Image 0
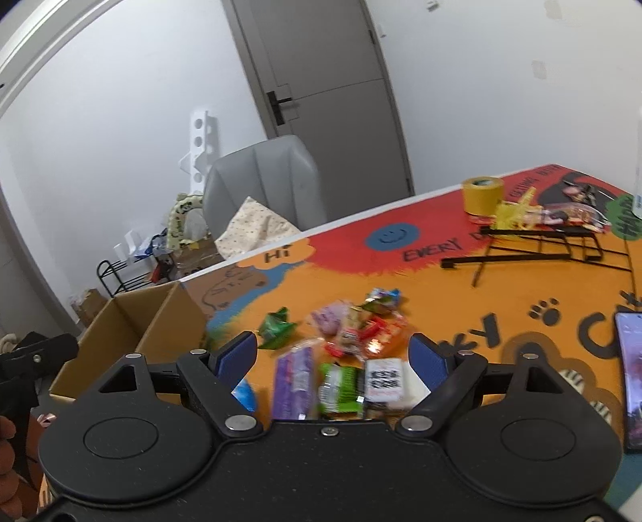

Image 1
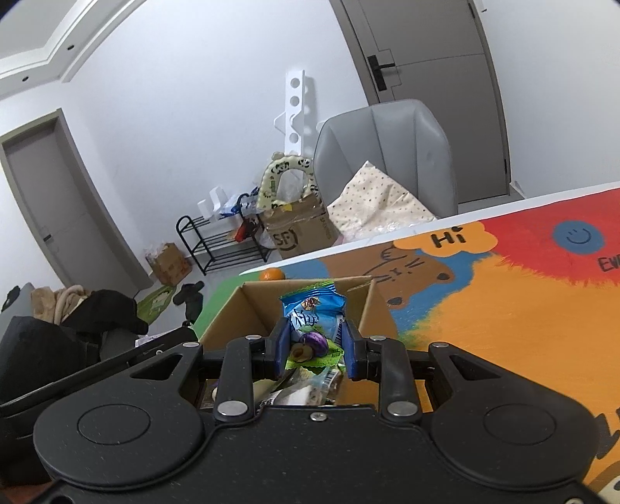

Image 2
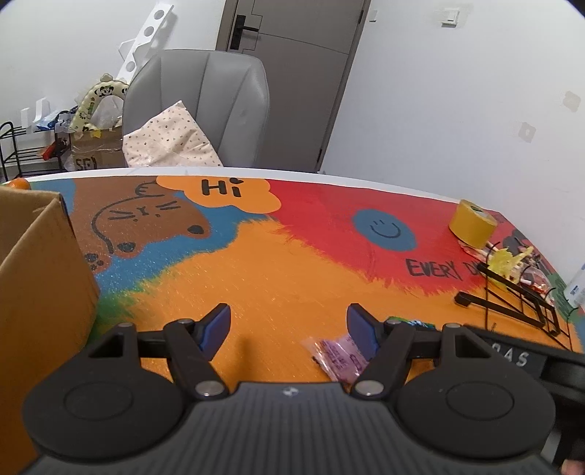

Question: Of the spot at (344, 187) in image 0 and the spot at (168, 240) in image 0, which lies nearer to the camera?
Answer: spot at (168, 240) in image 0

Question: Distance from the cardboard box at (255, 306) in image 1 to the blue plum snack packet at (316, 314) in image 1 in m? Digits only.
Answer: 0.20

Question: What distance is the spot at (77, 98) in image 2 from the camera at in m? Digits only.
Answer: 1.17

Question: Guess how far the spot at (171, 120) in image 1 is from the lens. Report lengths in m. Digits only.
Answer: 1.79

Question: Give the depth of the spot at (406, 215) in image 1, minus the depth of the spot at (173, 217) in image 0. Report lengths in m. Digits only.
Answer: -0.66

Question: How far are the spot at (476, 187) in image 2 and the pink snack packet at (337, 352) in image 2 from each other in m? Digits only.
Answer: 0.88

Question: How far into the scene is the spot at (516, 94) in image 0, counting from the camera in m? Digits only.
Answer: 0.69

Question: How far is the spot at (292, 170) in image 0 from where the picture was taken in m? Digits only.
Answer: 1.05

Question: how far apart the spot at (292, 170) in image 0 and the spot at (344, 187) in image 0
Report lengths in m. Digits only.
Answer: 1.04

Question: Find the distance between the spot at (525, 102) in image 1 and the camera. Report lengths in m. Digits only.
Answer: 1.11

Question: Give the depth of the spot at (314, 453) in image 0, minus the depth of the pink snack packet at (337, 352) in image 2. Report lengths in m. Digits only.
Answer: -0.12

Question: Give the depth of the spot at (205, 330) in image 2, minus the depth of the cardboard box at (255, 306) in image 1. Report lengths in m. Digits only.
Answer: -0.22

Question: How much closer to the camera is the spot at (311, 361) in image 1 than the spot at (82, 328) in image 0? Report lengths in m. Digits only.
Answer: 2.01

